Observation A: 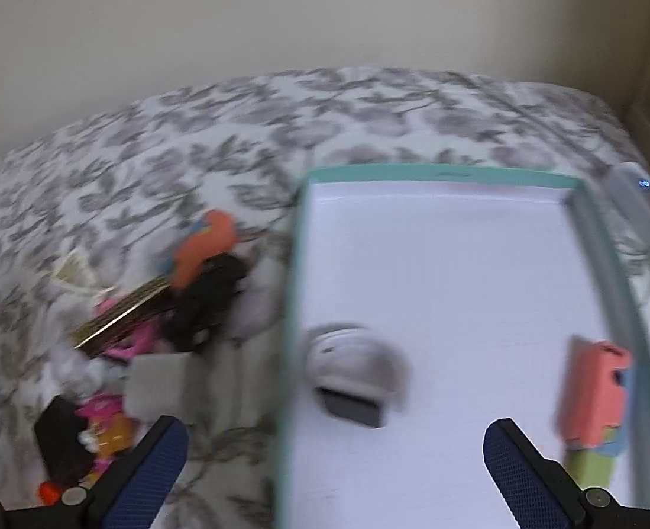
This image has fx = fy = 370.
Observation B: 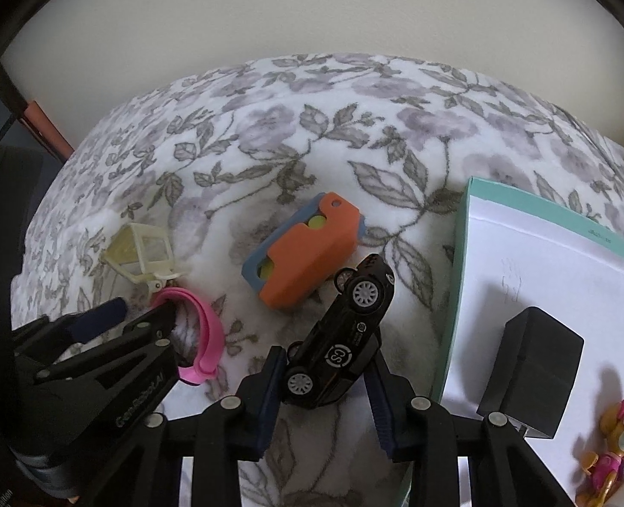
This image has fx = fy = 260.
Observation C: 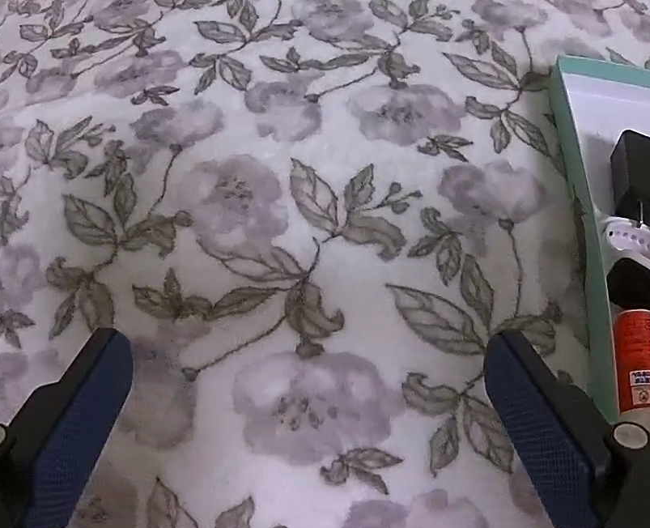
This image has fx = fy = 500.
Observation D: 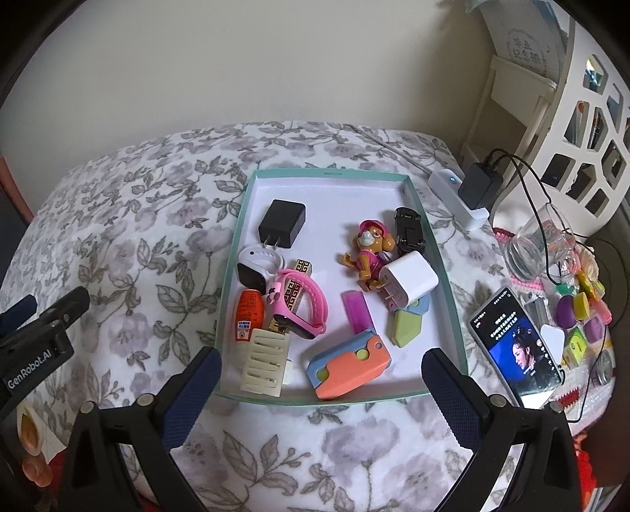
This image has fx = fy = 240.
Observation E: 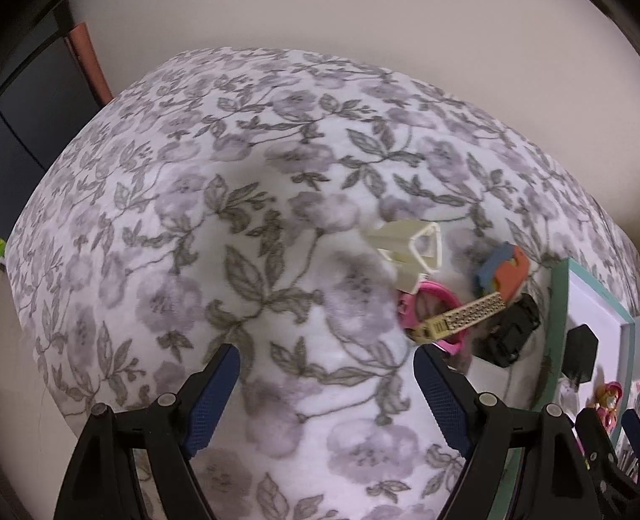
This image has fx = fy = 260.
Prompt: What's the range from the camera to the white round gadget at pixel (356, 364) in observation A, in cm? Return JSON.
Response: {"estimate_cm": 20.6}

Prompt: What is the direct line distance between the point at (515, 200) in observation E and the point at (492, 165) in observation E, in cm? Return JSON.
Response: {"estimate_cm": 5.5}

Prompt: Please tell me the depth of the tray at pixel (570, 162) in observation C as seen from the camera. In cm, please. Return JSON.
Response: {"estimate_cm": 27.8}

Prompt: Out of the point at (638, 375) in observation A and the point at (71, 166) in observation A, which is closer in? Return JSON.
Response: {"estimate": "point at (638, 375) in observation A"}

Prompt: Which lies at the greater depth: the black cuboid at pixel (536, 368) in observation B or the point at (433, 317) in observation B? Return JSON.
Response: {"estimate": "point at (433, 317) in observation B"}

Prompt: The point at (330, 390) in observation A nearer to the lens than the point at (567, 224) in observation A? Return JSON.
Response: {"estimate": true}

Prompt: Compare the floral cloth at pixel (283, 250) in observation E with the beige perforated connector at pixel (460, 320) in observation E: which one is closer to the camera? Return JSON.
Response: {"estimate": "beige perforated connector"}

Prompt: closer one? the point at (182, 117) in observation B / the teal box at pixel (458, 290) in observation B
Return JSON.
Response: {"estimate": "teal box at pixel (458, 290) in observation B"}

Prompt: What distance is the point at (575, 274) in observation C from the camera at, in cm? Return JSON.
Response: {"estimate_cm": 25.9}

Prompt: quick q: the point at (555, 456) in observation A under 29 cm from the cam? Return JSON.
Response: {"estimate": true}

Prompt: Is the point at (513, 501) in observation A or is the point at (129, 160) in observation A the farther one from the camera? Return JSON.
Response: {"estimate": "point at (129, 160) in observation A"}

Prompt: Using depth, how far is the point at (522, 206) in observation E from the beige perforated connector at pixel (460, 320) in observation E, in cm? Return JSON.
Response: {"estimate_cm": 20.8}

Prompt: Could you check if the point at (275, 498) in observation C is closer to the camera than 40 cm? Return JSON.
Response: {"estimate": true}

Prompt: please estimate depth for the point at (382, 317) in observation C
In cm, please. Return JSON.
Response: {"estimate_cm": 25.4}

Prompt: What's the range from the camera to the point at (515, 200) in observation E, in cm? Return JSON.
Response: {"estimate_cm": 24.6}

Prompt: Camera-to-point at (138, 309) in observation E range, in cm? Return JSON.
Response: {"estimate_cm": 19.3}

